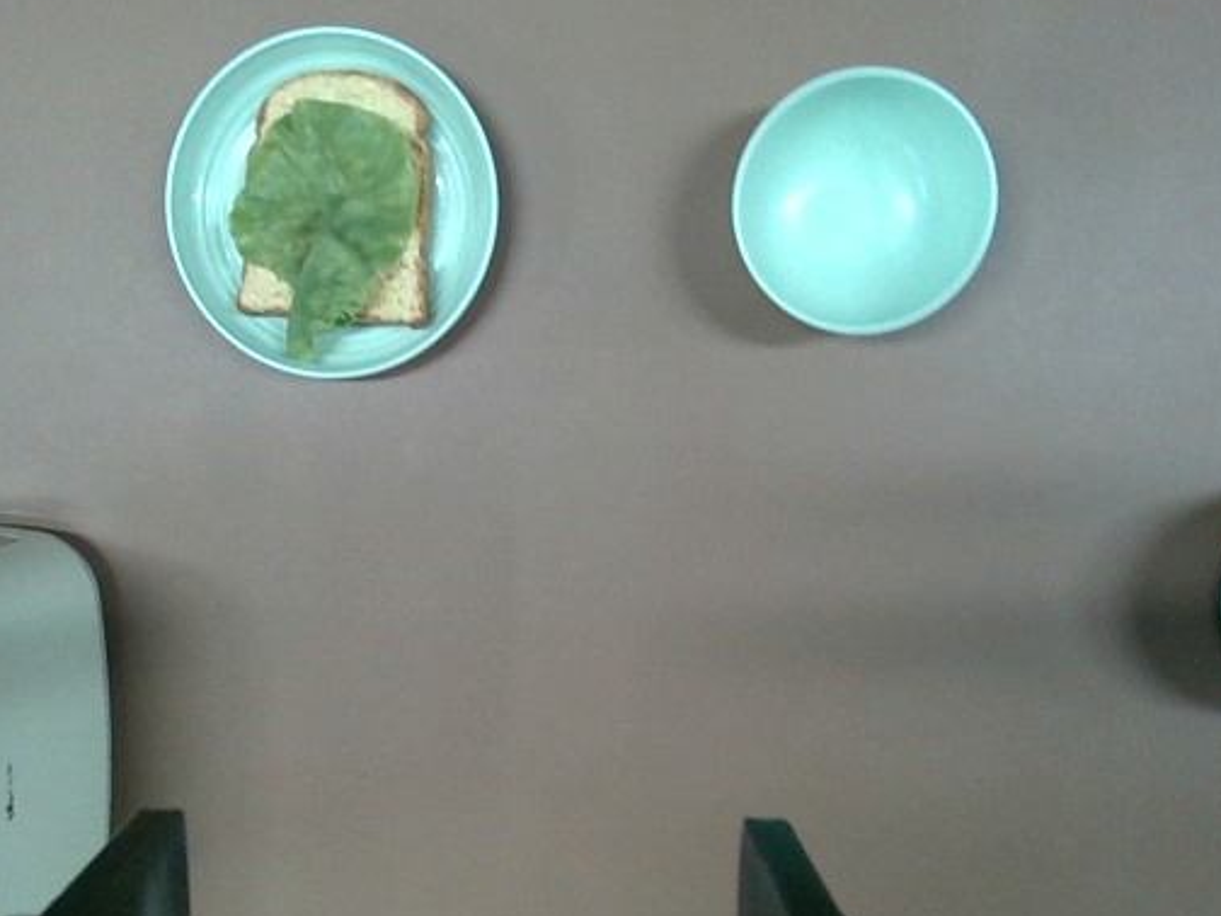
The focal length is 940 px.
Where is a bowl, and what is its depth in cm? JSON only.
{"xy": [863, 190], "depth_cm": 52.7}
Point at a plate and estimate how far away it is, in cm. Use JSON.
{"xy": [207, 175], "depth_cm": 56.3}
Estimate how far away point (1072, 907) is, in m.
0.581
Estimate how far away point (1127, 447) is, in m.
0.541
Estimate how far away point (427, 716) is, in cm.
60.7
